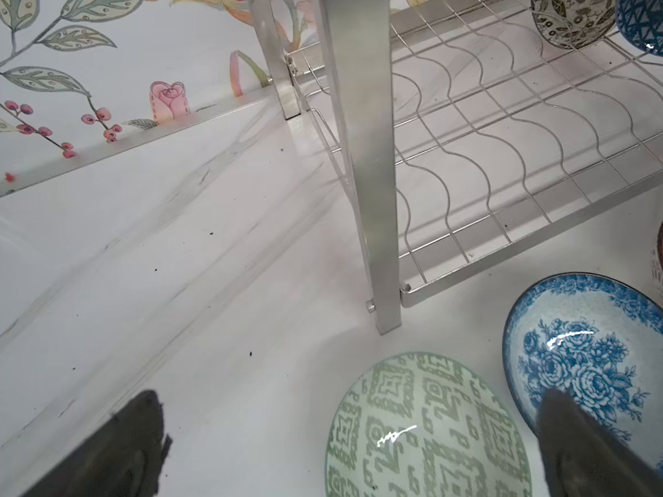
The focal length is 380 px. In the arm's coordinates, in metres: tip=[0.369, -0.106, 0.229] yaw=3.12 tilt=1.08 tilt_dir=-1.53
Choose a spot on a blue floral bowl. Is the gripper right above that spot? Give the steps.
Blue floral bowl: pixel (591, 340)
Where the gripper would land: (384, 456)
Gap right in the image ≈ 0.161 m
Gap up in the image ≈ 0.065 m
Image right, in the arm's axes = (cos(yaw), sin(yaw)) = (cos(3.12), sin(3.12)) = (-1.000, 0.022)
Image up, in the arm's axes = (-sin(yaw), cos(yaw)) = (-0.022, -1.000)
Move = gap right × image right + gap up × image up = 0.161 × (-1.000, 0.022) + 0.065 × (-0.022, -1.000) = (-0.162, -0.061) m
Goal = tip + move = (0.369, -0.106) + (-0.162, -0.061) = (0.207, -0.167) m
Length of the move = √((-0.162)² + (-0.061)²) = 0.173 m
Lined up (within 0.02 m)? 0.173 ≥ 0.02, so no
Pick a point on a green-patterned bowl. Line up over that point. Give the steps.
Green-patterned bowl: pixel (425, 451)
Where the gripper would land: (384, 456)
Gap right in the image ≈ 0.029 m
Gap up in the image ≈ 0.003 m
Image right, in the arm's axes = (cos(yaw), sin(yaw)) = (cos(3.12), sin(3.12)) = (-1.000, 0.022)
Image up, in the arm's axes = (-sin(yaw), cos(yaw)) = (-0.022, -1.000)
Move = gap right × image right + gap up × image up = 0.029 × (-1.000, 0.022) + 0.003 × (-0.022, -1.000) = (-0.029, -0.002) m
Goal = tip + move = (0.369, -0.106) + (-0.029, -0.002) = (0.340, -0.108) m
Length of the move = √((-0.029)² + (-0.002)²) = 0.029 m
Lined up before the move (within 0.02 m)? 0.029 ≥ 0.02, so no
